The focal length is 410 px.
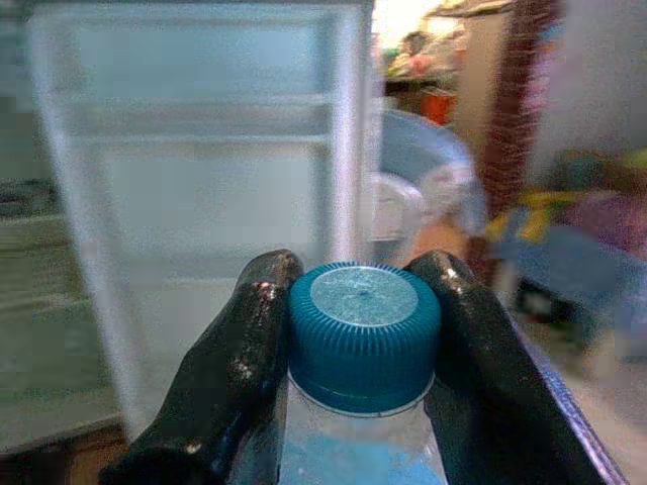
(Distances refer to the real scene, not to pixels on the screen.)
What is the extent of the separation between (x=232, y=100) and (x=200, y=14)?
0.108 metres

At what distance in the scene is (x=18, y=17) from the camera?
48.2 centimetres

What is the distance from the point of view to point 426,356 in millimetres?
72

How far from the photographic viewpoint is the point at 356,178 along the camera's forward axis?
542mm

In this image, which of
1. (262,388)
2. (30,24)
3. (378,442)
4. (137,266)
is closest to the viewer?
(262,388)

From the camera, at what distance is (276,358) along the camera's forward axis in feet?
0.208

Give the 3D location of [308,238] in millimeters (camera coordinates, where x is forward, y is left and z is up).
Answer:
(611, 21, 1)

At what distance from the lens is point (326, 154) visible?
20.65 inches

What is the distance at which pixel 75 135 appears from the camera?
19.17 inches

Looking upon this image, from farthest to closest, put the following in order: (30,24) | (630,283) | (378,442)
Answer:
1. (630,283)
2. (30,24)
3. (378,442)

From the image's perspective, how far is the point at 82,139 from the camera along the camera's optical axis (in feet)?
1.624

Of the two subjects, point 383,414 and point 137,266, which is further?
point 137,266

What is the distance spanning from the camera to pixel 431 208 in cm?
76.3

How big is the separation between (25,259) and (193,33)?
2.367 ft

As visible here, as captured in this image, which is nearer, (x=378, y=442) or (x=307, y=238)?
(x=378, y=442)

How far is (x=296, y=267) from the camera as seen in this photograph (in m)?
0.092

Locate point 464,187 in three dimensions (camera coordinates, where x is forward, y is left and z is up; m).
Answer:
(0.748, -0.260, 0.096)

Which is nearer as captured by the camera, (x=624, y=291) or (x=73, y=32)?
(x=73, y=32)

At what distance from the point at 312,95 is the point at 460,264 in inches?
18.28

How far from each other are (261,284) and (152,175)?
544 millimetres

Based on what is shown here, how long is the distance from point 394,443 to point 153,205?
573 millimetres

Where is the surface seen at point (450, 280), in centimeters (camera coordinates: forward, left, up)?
(8.1, -2.5, -0.8)

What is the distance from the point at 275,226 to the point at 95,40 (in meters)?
0.322
